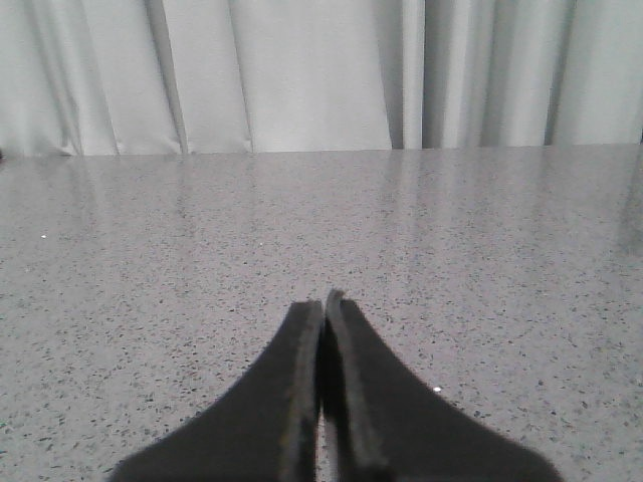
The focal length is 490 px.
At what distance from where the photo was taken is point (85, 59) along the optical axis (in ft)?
2.033

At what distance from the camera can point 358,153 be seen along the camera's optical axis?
0.669 meters

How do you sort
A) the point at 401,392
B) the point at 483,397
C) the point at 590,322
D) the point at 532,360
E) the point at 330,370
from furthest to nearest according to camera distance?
the point at 590,322 > the point at 532,360 > the point at 483,397 > the point at 330,370 > the point at 401,392

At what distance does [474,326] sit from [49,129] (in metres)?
0.607

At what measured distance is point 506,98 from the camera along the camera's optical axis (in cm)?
68.8

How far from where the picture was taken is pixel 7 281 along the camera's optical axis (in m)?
0.344

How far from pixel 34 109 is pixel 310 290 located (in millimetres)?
521

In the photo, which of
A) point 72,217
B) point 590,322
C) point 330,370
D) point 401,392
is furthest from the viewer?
point 72,217

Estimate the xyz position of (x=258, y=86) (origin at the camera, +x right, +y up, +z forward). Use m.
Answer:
(-0.083, 0.173, 0.646)

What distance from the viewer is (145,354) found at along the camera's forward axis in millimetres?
263

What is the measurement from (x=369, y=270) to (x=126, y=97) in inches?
17.62

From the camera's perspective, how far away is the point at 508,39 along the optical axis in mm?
665

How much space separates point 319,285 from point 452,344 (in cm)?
9.9

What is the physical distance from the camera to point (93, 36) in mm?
605

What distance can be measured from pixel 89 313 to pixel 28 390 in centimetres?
6.9

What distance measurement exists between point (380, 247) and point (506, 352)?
14.3 cm

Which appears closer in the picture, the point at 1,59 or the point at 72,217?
the point at 72,217

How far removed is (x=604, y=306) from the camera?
30.1 centimetres

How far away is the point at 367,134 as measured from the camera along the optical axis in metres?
0.672

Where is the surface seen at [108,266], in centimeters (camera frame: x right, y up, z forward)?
(-15.7, -3.5, 36.3)

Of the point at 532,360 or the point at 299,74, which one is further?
the point at 299,74

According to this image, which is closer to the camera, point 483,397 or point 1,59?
point 483,397

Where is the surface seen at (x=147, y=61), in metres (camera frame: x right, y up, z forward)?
(-0.218, 0.196, 0.618)
